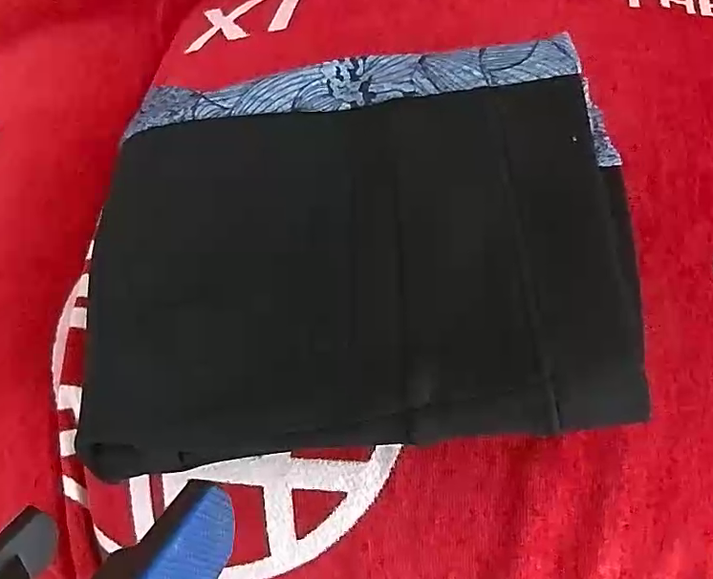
Tell me the distance between the camera and the spot at pixel (321, 473). Answer in centimeters.
Answer:
29.5
Tell me the distance between the camera and the spot at pixel (654, 234). Answer in centimeters.
Answer:
29.2
Tell me the distance between the camera and the spot at pixel (377, 499). Answer in centimeters.
Answer:
28.6
Tell me the distance between the camera and the spot at pixel (288, 361). Answer in centimeters.
Answer:
24.6
Tell me the distance between the camera and the spot at pixel (38, 423). Answer in centimeters.
Answer:
36.2
Tell me the distance between the camera and the spot at pixel (220, 192). Answer in centimeters.
Answer:
27.6
how far is the spot at pixel (321, 473) from the spot at pixel (654, 234) in real life
Answer in centimeters.
Answer:
22.2
